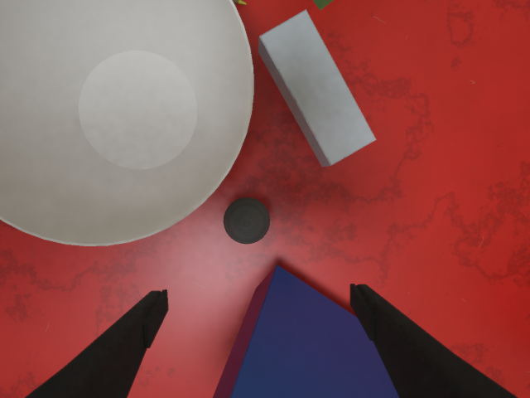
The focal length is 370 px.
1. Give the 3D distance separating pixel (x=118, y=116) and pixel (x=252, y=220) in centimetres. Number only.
11
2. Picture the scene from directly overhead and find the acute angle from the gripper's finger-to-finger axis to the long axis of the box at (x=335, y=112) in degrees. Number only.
62
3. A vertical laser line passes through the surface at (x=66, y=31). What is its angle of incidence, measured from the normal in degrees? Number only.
54
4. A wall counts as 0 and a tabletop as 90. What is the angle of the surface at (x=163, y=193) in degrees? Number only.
33
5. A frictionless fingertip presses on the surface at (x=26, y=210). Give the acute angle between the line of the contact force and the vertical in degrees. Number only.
78
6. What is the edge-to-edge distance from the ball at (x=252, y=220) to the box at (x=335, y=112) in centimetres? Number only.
5
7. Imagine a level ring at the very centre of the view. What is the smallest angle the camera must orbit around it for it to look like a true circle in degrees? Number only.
4
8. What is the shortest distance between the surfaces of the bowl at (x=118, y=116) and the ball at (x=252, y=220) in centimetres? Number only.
3
